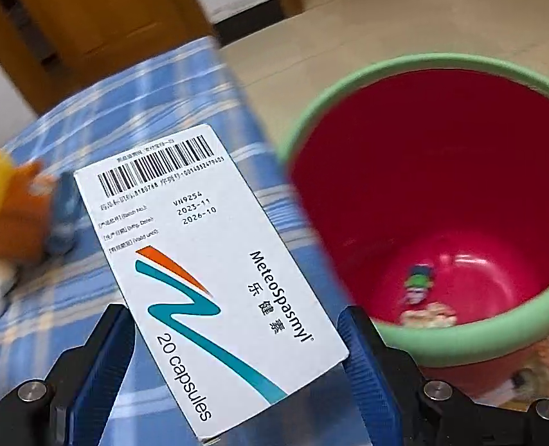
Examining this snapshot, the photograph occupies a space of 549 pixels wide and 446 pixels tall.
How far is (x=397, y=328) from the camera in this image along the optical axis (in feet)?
0.59

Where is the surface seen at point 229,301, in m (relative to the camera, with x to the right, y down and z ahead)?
(-0.012, 0.022, 0.108)

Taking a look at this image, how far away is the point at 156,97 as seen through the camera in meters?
0.36

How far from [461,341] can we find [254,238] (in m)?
0.11

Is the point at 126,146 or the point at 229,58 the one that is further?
the point at 229,58

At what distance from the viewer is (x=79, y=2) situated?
166.1 cm

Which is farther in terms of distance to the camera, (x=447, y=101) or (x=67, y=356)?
(x=447, y=101)

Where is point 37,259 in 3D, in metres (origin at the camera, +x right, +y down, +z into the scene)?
(-0.176, 0.029, 0.258)

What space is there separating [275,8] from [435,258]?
1.67 m

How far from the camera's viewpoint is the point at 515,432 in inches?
2.56

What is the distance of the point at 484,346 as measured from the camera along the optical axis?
0.15m

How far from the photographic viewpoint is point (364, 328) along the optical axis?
101mm

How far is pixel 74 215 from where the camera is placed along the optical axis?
0.28 meters

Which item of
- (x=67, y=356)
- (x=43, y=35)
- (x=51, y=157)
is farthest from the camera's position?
(x=43, y=35)

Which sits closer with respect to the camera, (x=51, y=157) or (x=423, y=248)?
(x=51, y=157)

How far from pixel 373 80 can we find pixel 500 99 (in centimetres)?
11.0

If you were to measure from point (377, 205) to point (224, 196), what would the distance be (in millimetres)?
290

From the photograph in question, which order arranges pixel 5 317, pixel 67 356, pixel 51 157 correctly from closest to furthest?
1. pixel 67 356
2. pixel 5 317
3. pixel 51 157

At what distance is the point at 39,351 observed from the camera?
209 millimetres

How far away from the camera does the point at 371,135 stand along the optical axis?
1.104ft

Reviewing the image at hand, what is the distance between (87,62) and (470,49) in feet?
6.33

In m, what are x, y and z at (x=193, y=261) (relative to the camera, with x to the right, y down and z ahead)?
(-0.023, 0.011, 0.111)

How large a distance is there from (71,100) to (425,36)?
4.308ft
